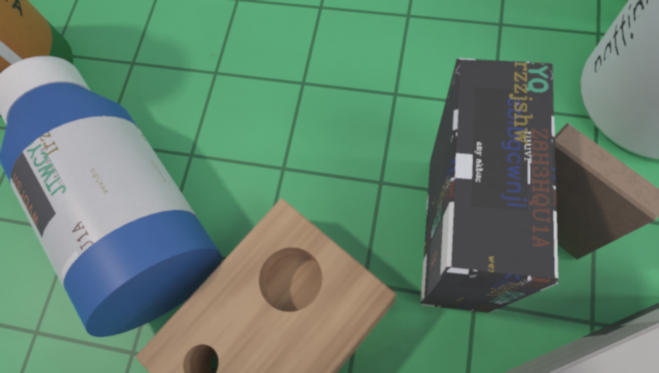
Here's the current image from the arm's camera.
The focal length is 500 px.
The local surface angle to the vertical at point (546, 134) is 90 degrees.
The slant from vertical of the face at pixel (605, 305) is 90 degrees.
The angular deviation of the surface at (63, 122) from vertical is 73 degrees.
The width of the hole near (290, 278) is 19 mm.
